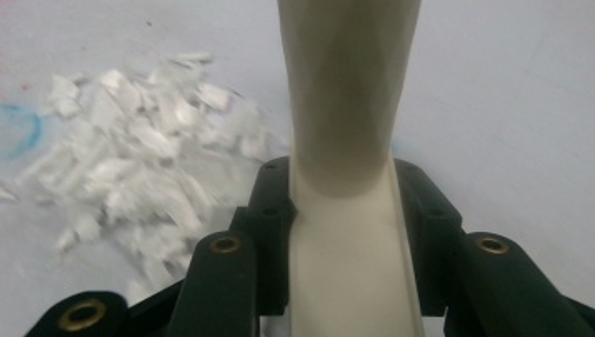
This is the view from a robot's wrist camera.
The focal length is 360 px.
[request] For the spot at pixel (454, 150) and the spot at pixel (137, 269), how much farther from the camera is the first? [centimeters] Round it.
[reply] About 5 centimetres.
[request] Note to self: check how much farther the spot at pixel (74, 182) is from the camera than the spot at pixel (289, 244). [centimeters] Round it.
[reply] About 9 centimetres.
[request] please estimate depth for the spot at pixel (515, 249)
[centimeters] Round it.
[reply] About 7 centimetres.
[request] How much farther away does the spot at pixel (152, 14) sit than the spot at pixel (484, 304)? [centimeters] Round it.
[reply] About 20 centimetres.
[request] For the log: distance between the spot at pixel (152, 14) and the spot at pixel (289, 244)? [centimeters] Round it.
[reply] About 23 centimetres.
